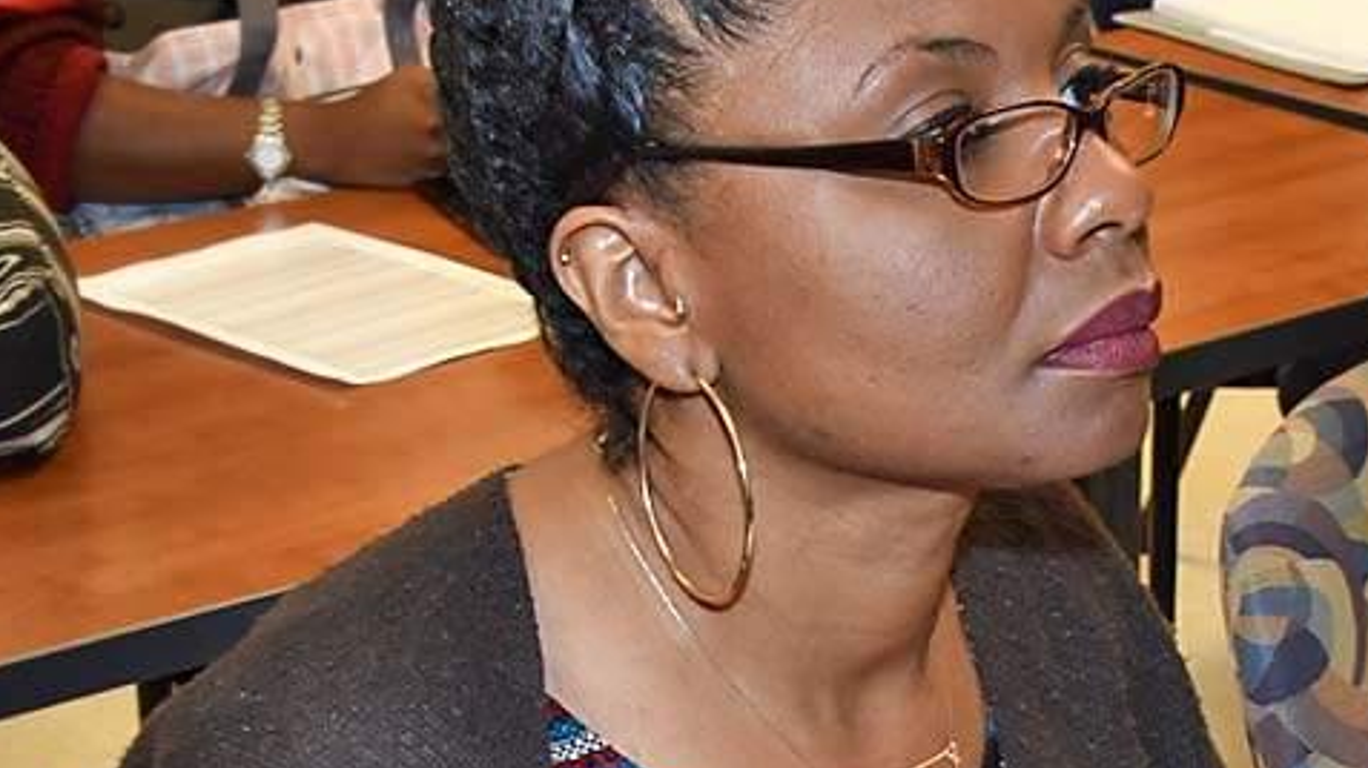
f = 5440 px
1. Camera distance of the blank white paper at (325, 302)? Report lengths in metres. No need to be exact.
That's 2.6 m.
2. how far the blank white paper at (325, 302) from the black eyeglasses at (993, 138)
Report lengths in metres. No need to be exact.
That's roughly 1.0 m.
